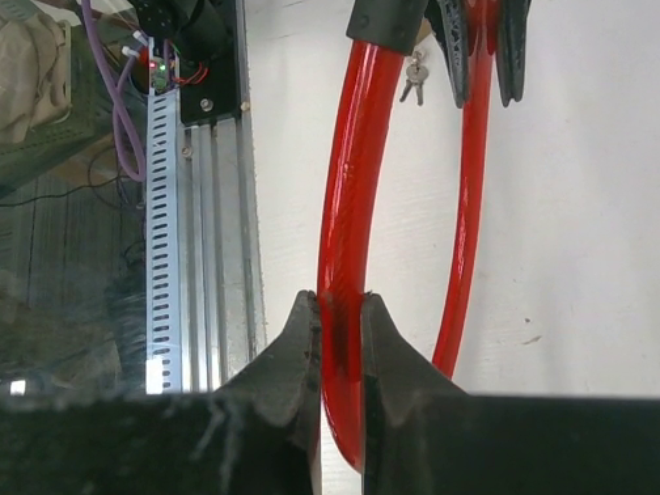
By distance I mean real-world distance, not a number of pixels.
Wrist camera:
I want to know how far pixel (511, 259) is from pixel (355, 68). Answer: 35.2 centimetres
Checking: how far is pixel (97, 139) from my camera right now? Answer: 96.3 centimetres
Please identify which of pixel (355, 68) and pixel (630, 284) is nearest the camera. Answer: pixel (355, 68)
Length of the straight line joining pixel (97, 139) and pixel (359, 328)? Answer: 96.6 centimetres
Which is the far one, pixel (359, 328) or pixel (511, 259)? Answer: pixel (511, 259)
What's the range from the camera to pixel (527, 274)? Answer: 42.6 centimetres
